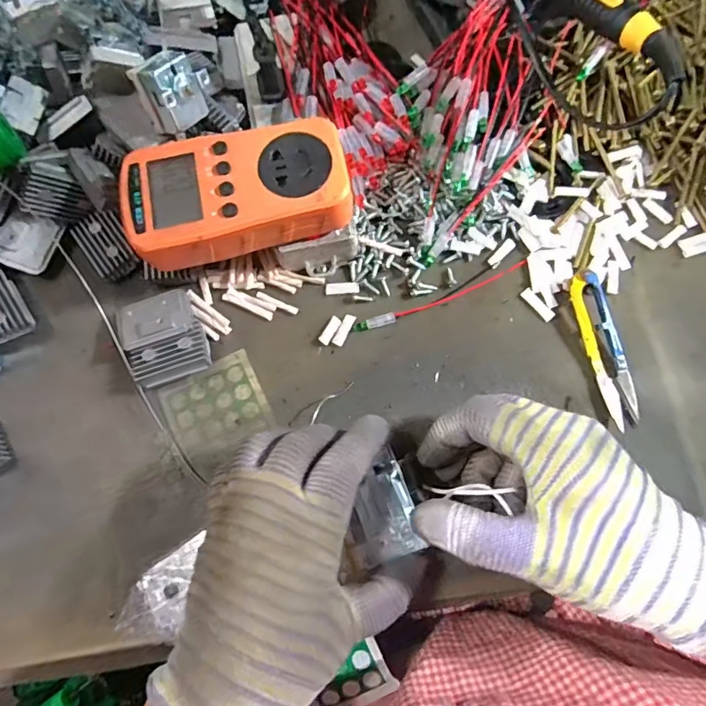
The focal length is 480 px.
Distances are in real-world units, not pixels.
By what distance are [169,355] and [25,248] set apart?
12.5 centimetres

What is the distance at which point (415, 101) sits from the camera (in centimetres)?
32.5

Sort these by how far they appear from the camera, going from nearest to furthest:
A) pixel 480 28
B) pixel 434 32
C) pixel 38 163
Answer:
pixel 38 163 → pixel 480 28 → pixel 434 32

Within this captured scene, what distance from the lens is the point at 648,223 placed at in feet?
1.096

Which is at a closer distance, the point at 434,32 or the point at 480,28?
the point at 480,28

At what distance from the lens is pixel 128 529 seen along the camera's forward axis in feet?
0.941

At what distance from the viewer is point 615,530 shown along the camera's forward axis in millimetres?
200

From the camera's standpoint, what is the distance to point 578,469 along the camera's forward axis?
21.0cm

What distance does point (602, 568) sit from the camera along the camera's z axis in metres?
0.200

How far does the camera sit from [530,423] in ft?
0.741

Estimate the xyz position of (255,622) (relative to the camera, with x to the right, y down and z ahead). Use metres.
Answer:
(-0.040, 0.109, 0.197)

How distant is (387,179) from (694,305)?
0.722 ft

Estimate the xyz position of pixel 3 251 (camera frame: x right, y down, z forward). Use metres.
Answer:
(-0.227, -0.066, 0.315)

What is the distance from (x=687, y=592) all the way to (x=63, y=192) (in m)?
0.396

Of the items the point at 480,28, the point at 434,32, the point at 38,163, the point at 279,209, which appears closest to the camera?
the point at 279,209

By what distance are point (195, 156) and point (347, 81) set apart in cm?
12.0

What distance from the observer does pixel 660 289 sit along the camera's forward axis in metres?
0.321

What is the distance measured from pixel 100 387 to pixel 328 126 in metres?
0.214

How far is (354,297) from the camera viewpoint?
323 millimetres

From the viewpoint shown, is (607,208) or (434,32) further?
(434,32)

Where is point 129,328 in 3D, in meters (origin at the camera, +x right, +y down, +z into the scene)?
(-0.140, -0.016, 0.303)

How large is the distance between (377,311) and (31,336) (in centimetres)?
22.8

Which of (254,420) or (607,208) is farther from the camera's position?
(607,208)
